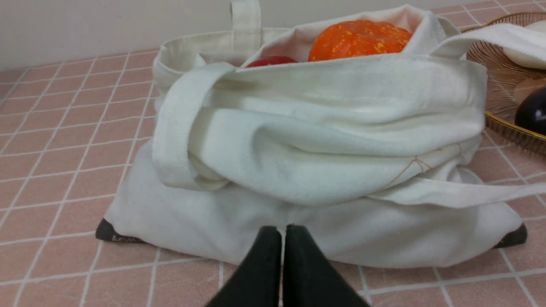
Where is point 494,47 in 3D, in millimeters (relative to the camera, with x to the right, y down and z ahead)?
(242, -122, 427)

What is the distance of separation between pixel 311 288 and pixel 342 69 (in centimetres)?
14.1

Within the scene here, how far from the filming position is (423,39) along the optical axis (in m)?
0.23

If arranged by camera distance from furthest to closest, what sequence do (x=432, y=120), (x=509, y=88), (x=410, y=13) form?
(x=509, y=88), (x=410, y=13), (x=432, y=120)

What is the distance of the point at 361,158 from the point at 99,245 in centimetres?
21.4

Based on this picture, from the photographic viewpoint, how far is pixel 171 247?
267 mm

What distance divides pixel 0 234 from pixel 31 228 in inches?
0.95

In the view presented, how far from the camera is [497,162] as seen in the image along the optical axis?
1.102 ft

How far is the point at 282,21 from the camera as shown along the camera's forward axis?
57.0 cm

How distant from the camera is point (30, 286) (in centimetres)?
27.3

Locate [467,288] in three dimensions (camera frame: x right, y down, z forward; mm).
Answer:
(124, 84, 250)

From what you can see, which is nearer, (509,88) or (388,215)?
(388,215)

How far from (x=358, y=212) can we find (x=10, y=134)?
0.40 meters

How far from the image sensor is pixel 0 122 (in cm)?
44.0

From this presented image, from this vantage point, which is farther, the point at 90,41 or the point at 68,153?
the point at 90,41

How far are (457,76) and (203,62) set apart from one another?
0.597 ft

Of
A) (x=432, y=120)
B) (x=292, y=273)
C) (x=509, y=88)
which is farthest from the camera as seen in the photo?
(x=509, y=88)

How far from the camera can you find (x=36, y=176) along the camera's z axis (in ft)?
1.19

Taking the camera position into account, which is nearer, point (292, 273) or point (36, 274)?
point (292, 273)

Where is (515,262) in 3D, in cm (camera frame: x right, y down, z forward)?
(16.3, 7.0, 26.2)

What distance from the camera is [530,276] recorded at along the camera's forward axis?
9.98 inches

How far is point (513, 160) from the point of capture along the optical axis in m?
0.34

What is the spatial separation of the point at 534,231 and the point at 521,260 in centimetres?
3.1
